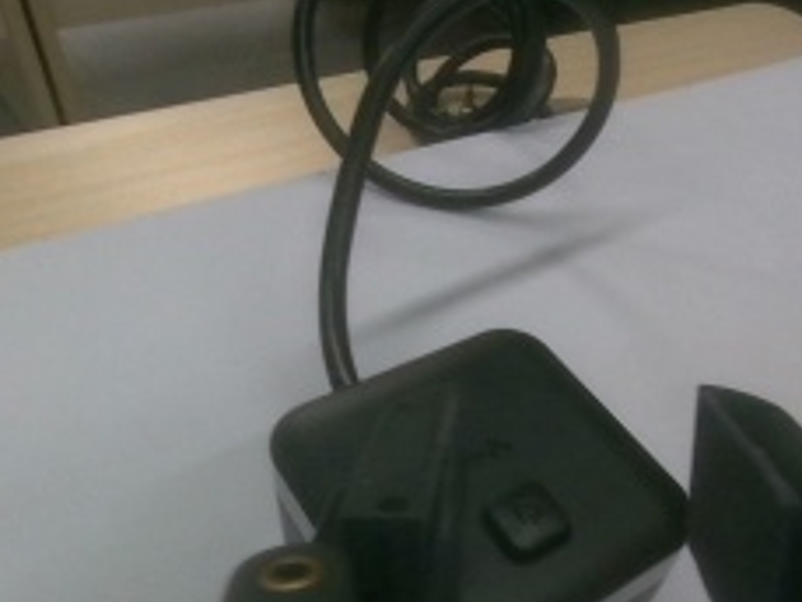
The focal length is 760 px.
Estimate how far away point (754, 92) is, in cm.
37.8
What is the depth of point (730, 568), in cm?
9.0
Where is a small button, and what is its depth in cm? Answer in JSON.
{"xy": [523, 519], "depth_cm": 12.5}
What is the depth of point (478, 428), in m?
0.138
